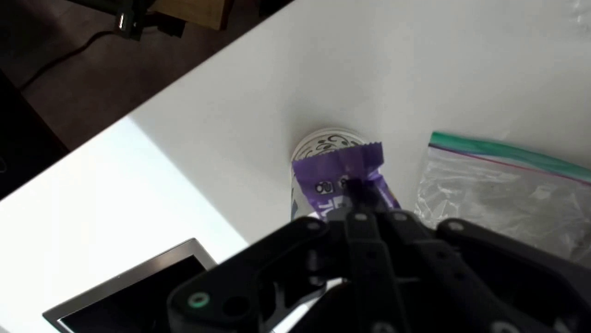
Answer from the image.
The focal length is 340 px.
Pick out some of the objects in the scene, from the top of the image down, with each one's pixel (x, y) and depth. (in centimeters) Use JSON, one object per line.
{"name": "patterned paper cup", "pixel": [323, 140], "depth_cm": 30.9}
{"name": "clear plastic zip bag", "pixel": [540, 201], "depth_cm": 31.6}

